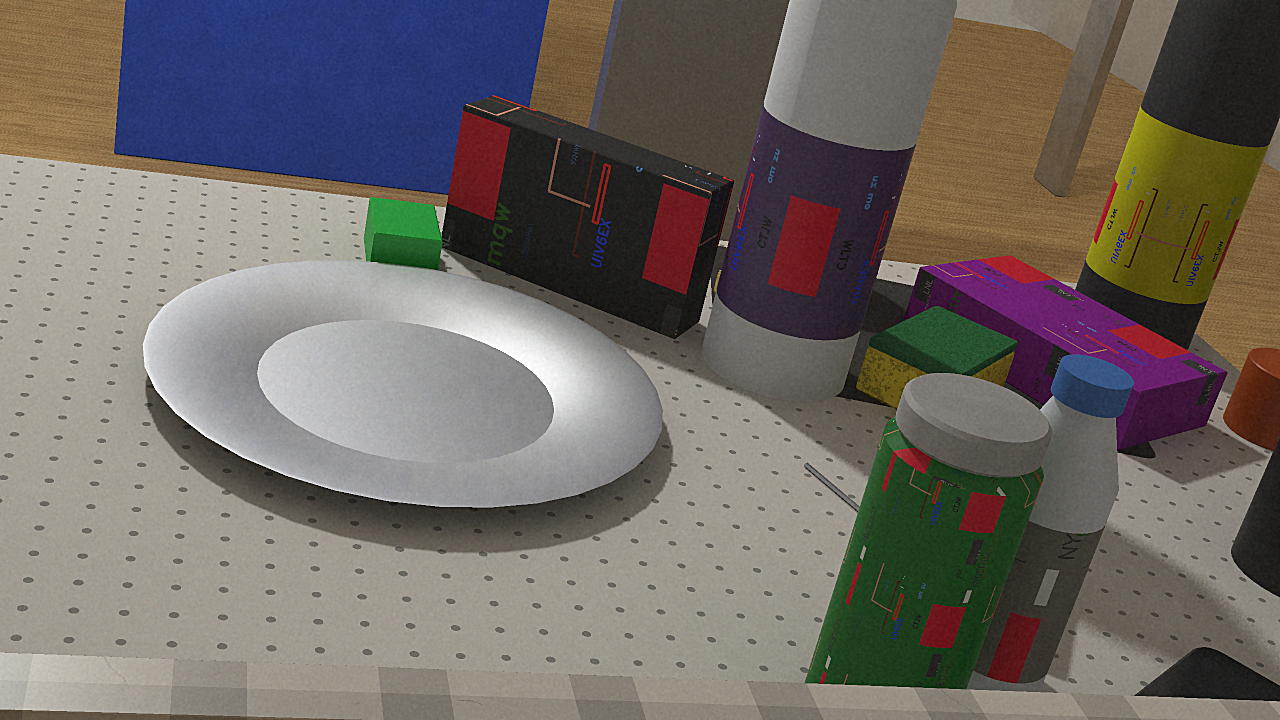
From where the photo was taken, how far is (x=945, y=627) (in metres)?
0.61

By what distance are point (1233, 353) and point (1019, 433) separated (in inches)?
112.55

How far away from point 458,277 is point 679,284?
0.430 ft

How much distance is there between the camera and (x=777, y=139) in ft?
2.86

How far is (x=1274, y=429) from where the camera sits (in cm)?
99.9

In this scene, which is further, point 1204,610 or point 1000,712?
point 1204,610

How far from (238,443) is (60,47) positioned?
296.6 cm

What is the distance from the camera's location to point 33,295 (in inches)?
33.11

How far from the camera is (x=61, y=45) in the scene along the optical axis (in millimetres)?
3419

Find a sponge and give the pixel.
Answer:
(932,352)

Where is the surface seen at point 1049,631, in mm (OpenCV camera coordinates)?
(172, 114, 672)

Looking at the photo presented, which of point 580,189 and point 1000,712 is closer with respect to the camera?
point 1000,712

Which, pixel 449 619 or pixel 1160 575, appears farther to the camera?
pixel 1160 575

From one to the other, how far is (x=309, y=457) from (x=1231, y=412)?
1.984ft

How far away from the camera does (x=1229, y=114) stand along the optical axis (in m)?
1.04

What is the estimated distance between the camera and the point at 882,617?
610 mm

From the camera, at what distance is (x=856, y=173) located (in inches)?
33.90

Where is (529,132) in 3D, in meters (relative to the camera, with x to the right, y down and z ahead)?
(-0.067, -0.137, 0.963)
